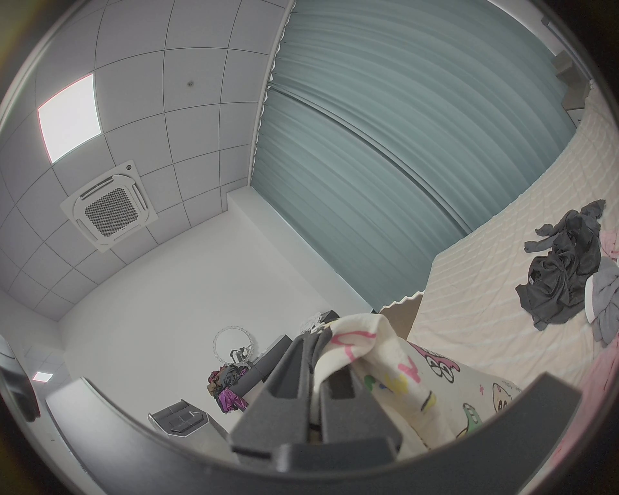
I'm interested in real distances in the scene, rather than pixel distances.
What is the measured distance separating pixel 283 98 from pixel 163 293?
284.7 cm

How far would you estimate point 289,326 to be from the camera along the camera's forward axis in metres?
2.09

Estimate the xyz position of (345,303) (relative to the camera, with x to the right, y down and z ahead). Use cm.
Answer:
(49.5, 75.0, 215.5)

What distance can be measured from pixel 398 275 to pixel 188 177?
2782mm

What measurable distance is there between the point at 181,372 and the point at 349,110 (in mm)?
3262

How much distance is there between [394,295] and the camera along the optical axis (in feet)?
6.10

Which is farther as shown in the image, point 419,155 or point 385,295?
point 385,295

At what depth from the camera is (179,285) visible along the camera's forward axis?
1895mm

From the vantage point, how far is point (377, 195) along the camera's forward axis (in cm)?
141.6

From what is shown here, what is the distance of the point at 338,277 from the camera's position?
7.568ft

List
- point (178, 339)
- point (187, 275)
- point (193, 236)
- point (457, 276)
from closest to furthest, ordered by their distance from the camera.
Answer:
point (457, 276) < point (178, 339) < point (187, 275) < point (193, 236)

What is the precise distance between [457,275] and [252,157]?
2.75 meters

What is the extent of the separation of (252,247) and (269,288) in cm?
69.8

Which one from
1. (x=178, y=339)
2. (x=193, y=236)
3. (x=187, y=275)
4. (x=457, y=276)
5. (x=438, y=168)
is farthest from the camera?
(x=193, y=236)

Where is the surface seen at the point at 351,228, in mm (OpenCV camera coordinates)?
(468, -208, 1811)

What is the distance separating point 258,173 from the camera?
7.938ft

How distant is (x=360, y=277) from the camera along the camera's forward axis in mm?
2084

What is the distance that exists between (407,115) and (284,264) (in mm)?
2118

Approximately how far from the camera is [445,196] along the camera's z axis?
1.02 meters

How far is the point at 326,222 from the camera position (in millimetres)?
2014

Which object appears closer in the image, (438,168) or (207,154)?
(438,168)

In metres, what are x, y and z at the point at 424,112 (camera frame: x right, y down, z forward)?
(0.811, -0.949, 0.814)

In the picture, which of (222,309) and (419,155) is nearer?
(419,155)
